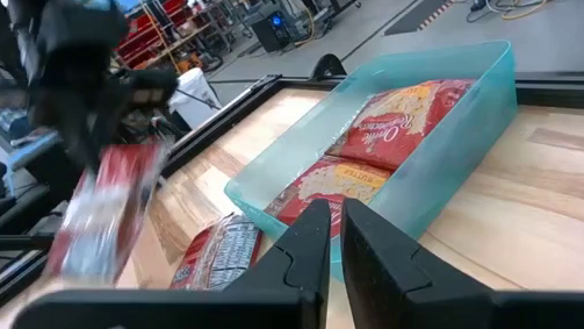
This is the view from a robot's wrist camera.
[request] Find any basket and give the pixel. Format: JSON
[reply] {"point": [448, 172]}
